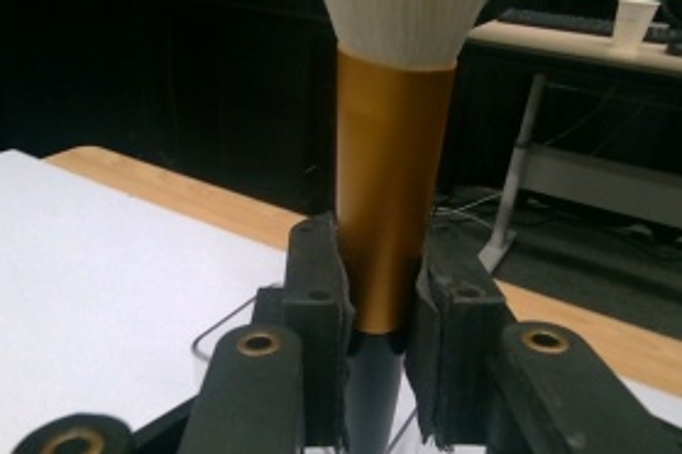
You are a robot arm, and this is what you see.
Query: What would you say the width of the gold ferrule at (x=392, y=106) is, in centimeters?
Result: 1.4 cm
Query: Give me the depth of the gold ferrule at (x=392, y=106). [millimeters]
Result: 70 mm
